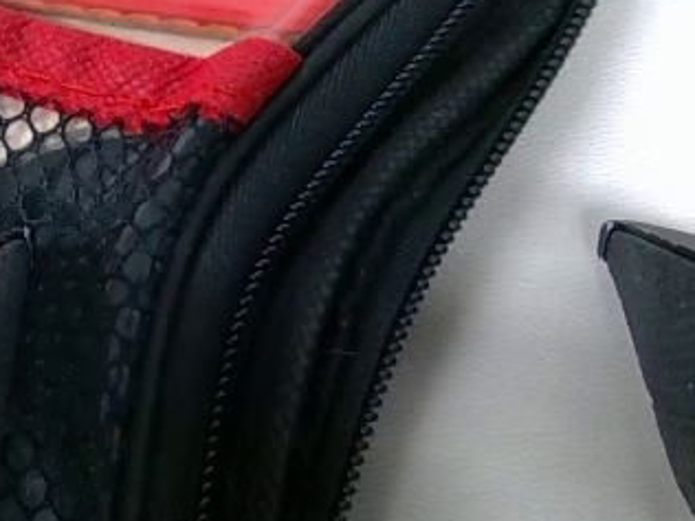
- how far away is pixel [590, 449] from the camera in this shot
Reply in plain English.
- From the viewpoint of this photo, pixel [590, 449] is 10.5 centimetres away.
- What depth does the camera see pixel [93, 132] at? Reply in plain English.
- From the viewpoint of this photo, pixel [93, 132] is 9.9 centimetres away.
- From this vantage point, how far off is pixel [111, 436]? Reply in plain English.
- In camera coordinates, pixel [111, 436] has a depth of 8.7 centimetres.
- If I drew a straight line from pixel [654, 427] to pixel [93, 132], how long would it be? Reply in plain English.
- Pixel [93, 132] lies at a distance from pixel [654, 427] of about 7.3 centimetres.
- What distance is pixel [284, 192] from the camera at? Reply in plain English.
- In this image, the depth of pixel [284, 192] is roughly 9.4 centimetres.
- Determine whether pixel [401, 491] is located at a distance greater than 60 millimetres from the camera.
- Yes
